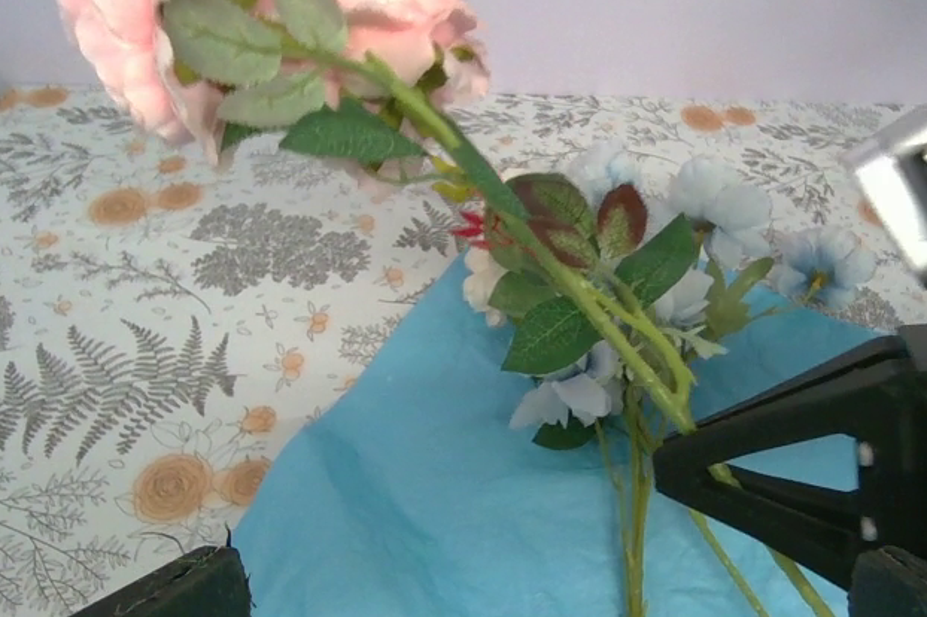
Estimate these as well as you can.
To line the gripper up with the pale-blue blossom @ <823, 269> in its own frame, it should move 0.193 m to the right and 0.068 m down.
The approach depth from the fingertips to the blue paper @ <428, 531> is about 0.205 m.
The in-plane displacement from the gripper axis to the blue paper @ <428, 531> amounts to 0.065 m to the left and 0.167 m down.
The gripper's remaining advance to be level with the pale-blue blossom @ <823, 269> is 0.365 m.
